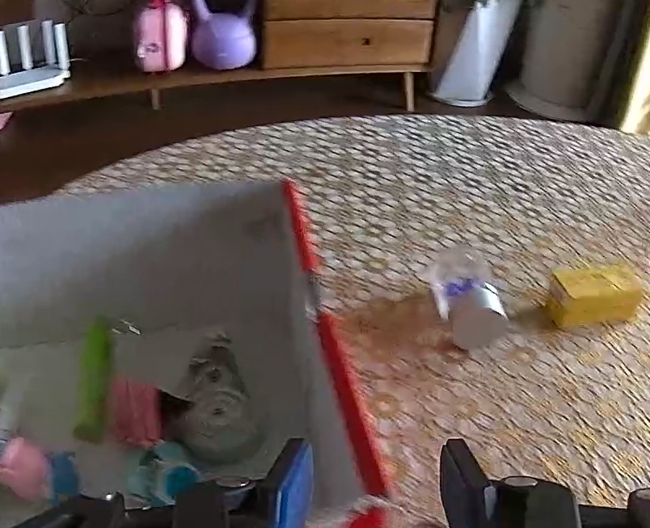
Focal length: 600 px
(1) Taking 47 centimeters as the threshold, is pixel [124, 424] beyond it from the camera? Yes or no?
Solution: No
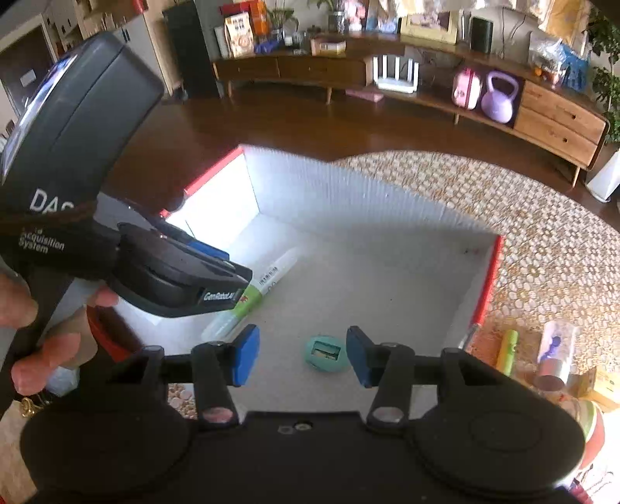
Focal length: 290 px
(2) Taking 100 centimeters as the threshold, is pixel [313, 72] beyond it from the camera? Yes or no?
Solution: Yes
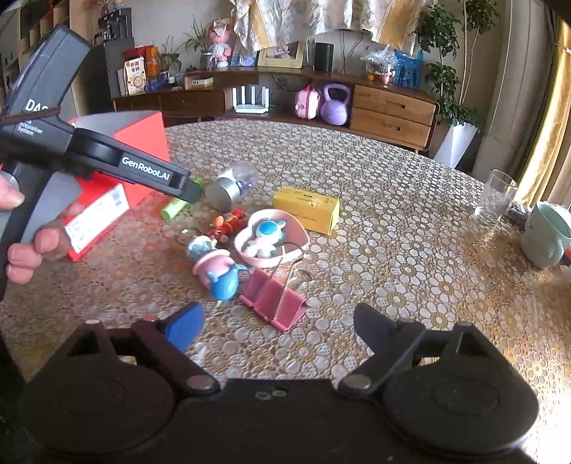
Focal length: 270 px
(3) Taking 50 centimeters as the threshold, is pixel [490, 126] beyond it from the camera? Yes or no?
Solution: Yes
